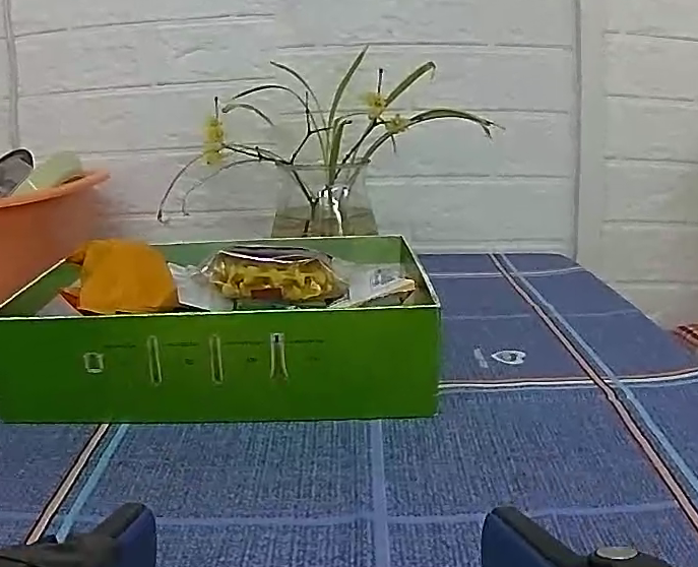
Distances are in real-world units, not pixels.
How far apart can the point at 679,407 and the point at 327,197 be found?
418 millimetres

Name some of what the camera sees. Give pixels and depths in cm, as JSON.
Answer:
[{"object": "green box", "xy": [216, 362], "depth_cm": 43.4}]

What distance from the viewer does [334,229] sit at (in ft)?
2.47

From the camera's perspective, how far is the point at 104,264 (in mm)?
468

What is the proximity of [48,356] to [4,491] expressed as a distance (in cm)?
9.5

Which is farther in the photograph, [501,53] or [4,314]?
[501,53]

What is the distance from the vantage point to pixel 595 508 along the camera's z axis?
0.34 m

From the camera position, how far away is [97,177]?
0.74 metres

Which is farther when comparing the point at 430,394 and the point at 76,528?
the point at 430,394

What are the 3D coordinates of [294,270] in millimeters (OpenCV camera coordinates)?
(-38, -9, 533)

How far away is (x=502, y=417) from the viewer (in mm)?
446

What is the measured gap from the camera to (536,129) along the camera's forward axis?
0.85 meters

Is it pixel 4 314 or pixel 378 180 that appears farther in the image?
pixel 378 180

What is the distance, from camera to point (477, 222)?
87.5cm

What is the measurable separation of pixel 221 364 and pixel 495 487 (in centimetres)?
17.1

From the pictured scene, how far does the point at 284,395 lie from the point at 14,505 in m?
0.17

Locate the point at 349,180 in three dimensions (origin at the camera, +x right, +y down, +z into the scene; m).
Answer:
(0.000, -0.103, 0.757)

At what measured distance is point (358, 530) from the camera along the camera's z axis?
1.094ft
